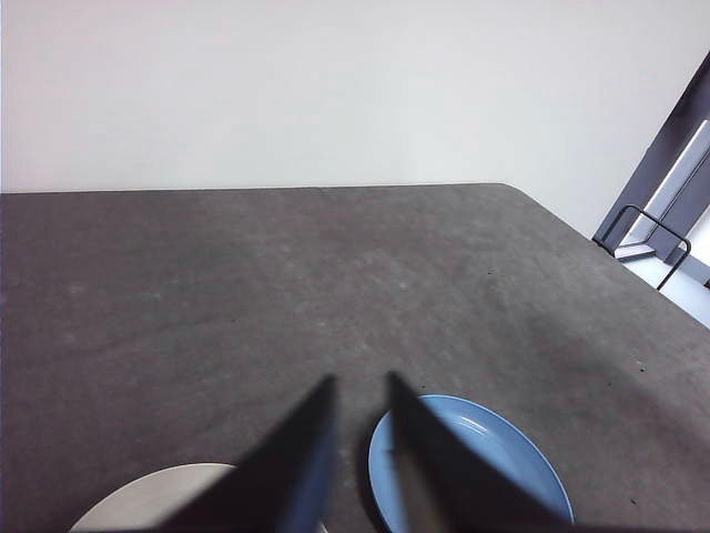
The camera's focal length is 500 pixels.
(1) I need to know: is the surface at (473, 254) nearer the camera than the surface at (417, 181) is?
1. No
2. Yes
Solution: 2. Yes
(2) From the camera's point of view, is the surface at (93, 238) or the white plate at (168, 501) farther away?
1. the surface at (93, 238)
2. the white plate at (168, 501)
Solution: 1. the surface at (93, 238)
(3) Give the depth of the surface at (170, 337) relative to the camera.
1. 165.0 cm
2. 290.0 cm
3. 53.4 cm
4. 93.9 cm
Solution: 3. 53.4 cm
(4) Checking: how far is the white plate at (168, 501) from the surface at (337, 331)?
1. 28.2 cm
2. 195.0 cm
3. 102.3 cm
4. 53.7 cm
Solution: 1. 28.2 cm
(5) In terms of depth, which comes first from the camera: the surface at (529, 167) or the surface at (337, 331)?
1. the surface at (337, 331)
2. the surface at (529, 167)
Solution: 1. the surface at (337, 331)
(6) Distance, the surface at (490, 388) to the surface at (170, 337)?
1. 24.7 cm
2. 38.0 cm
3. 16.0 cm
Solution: 2. 38.0 cm
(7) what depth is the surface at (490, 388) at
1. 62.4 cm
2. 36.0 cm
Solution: 1. 62.4 cm
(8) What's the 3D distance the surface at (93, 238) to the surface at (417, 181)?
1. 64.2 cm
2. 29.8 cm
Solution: 1. 64.2 cm
